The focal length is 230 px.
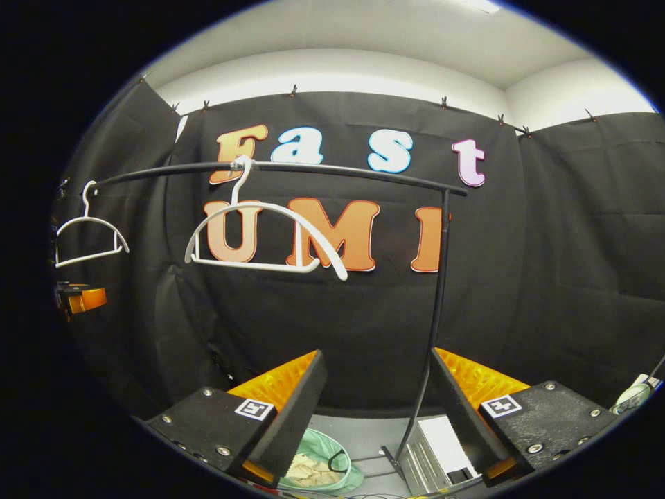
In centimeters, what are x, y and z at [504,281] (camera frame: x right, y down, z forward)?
(82.0, 17.7, 81.1)

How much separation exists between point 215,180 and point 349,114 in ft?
2.415

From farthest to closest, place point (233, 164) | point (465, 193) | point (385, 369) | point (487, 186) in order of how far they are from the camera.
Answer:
1. point (385, 369)
2. point (487, 186)
3. point (465, 193)
4. point (233, 164)

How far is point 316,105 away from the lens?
86.3 cm

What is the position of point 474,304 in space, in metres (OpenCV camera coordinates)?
(0.664, 0.301, 0.853)

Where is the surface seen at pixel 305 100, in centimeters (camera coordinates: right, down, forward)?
(-18.8, -85.4, 87.8)

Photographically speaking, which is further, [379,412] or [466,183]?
[379,412]

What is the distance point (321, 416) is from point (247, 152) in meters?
1.847

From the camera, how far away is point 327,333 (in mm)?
1013

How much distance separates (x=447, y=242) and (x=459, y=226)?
1.734 feet

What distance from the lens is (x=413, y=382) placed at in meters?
0.994

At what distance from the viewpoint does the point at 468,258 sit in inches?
33.10

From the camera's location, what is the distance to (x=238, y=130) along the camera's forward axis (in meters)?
0.876

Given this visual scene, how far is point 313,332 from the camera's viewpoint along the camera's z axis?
3.368 ft

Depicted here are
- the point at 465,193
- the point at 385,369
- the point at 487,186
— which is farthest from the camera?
the point at 385,369

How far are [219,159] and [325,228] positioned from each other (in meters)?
0.662

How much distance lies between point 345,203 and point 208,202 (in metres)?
0.694

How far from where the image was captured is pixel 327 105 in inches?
33.55

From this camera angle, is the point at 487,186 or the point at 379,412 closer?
the point at 487,186

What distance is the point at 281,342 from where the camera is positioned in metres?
1.068

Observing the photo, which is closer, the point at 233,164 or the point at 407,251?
the point at 233,164

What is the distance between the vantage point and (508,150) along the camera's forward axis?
2.453 ft

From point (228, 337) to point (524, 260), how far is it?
1.700 m
